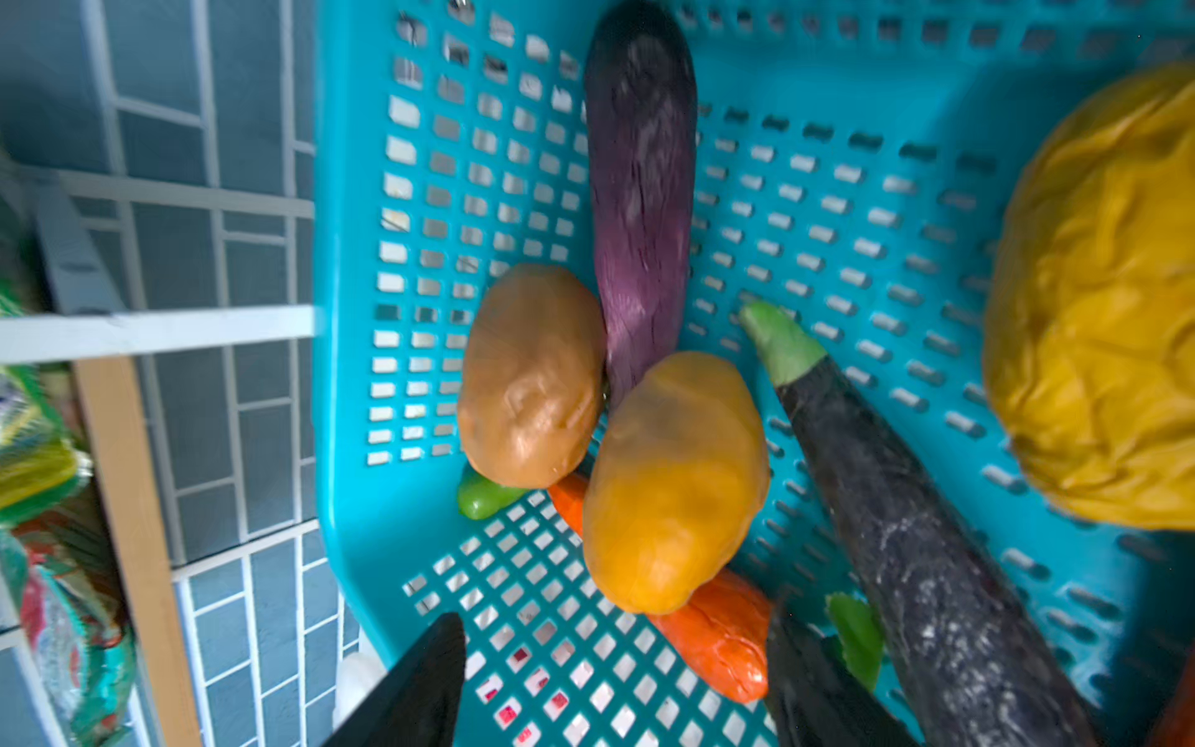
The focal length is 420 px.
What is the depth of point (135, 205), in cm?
25.8
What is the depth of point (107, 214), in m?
0.25
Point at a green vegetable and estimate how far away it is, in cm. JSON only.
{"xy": [852, 615], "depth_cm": 12.7}
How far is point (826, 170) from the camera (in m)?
0.14
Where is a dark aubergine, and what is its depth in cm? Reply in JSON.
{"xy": [641, 84], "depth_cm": 13.3}
